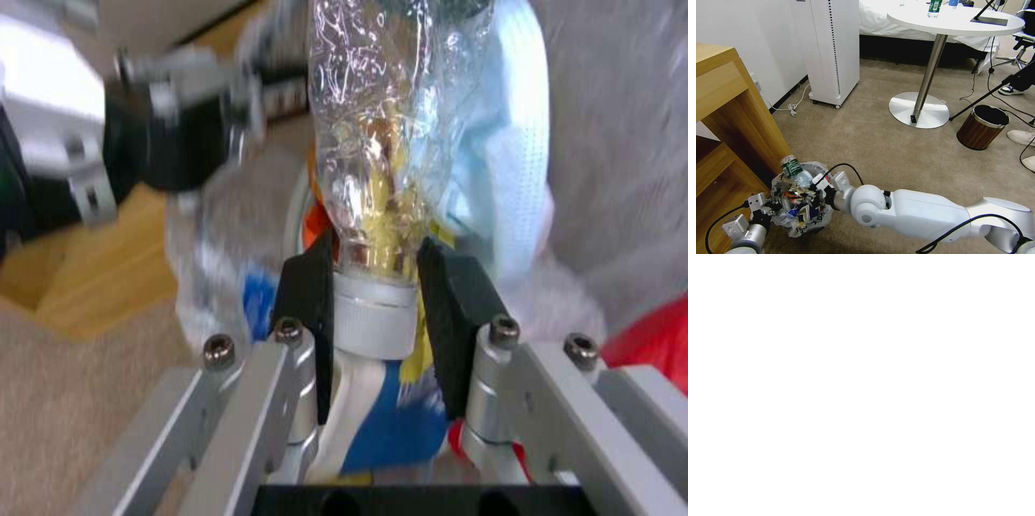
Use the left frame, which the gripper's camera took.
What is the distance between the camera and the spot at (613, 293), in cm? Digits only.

37.7

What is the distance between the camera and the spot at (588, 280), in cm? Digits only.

38.8

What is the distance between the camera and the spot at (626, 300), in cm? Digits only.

37.0

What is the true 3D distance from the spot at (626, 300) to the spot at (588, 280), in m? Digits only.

0.036

